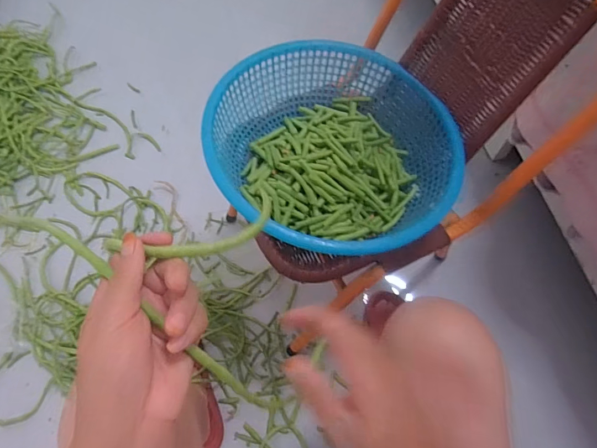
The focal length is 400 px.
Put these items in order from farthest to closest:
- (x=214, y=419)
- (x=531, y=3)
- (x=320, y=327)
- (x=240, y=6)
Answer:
(x=240, y=6) → (x=214, y=419) → (x=531, y=3) → (x=320, y=327)

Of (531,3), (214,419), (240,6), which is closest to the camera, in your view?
(531,3)

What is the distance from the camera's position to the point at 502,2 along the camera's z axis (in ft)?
1.614

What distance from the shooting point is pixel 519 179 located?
51.8 centimetres

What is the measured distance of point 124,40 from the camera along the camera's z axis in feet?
3.953

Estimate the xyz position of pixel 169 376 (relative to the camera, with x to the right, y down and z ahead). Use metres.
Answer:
(-0.079, 0.093, 0.245)

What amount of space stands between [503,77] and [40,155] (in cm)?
103.0

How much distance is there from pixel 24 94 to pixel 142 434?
1144mm

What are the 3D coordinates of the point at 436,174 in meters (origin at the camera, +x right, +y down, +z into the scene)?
(0.192, -0.070, 0.566)

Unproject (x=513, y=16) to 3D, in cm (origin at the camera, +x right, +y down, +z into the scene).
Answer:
(25.9, -25.1, 48.7)

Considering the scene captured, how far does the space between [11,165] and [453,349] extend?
1071 mm

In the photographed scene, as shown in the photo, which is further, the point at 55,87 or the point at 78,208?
the point at 55,87

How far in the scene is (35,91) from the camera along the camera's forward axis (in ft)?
3.452

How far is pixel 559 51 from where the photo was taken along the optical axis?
45.1cm

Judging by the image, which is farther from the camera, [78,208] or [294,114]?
[78,208]

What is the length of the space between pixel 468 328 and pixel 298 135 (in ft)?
1.148

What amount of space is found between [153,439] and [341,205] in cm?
37.4

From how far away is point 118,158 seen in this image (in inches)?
39.12

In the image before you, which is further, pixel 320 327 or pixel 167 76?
pixel 167 76

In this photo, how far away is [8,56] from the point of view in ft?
3.542

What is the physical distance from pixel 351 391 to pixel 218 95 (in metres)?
0.411

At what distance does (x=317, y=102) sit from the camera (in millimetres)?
662

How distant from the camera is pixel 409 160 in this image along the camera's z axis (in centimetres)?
62.8
